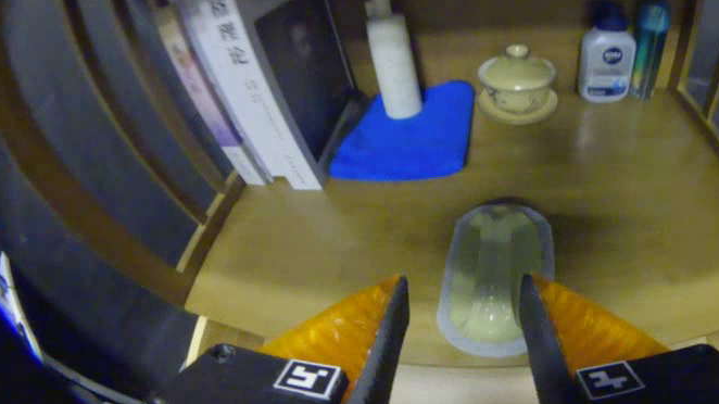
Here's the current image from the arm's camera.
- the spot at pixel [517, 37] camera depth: 31.6 centimeters
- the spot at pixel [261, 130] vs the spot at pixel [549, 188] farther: The spot at pixel [261, 130]
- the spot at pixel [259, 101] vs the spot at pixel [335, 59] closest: The spot at pixel [259, 101]
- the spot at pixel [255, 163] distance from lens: 36.9 centimeters
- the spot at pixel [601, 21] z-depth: 24.3 centimeters
